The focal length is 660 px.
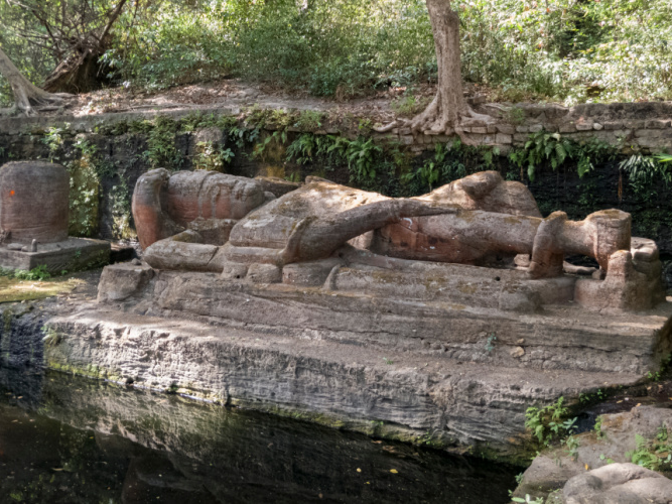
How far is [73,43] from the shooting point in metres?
14.6

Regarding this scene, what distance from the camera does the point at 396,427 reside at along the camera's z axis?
193 inches

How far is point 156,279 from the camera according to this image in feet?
21.6

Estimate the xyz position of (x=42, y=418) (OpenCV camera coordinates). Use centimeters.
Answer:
(-240, 137, 555)

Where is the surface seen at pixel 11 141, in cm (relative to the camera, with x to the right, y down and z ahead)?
(-550, -187, 1149)

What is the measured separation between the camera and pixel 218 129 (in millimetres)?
9871

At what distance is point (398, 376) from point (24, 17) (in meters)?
15.0

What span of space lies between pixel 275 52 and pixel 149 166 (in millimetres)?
3599

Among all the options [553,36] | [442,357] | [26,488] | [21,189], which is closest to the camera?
[26,488]

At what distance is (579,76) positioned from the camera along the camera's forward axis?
31.4ft

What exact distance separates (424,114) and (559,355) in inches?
185

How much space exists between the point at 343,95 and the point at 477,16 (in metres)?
2.66

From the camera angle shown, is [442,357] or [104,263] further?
[104,263]

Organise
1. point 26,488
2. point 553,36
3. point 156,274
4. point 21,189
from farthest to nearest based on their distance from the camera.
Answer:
point 553,36
point 21,189
point 156,274
point 26,488

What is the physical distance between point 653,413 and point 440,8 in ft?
19.8

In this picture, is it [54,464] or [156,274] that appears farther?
[156,274]

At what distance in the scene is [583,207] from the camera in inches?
309

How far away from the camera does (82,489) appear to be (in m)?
4.39

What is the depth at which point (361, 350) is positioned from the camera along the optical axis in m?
5.32

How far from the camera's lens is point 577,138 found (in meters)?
7.80

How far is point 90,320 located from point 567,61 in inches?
301

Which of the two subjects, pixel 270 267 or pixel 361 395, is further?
pixel 270 267

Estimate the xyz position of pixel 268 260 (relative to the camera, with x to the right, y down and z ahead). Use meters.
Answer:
(-0.61, 0.08, 6.06)
